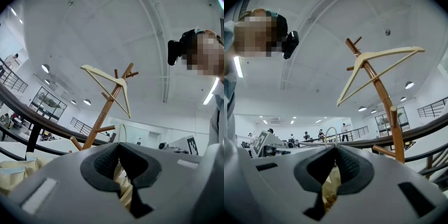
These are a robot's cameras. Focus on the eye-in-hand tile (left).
The distance between the lens and the spot at (155,130) is four hundred centimetres.
The direct distance between the spot at (178,108) and the spot at (84,83) works out to five hundred seventy-two centimetres.
From the viewpoint of this photo, the spot at (178,108) is two hundred twenty-two centimetres away.
The spot at (127,125) lies at roughly five hundred six centimetres from the camera.
The depth of the spot at (84,152) is seven centimetres.
In camera coordinates, the spot at (84,83) has a depth of four hundred twenty-five centimetres.
The spot at (132,150) lies at roughly eight centimetres from the camera.
In this image, the depth of the spot at (161,85) is roughly two hundred twelve centimetres.
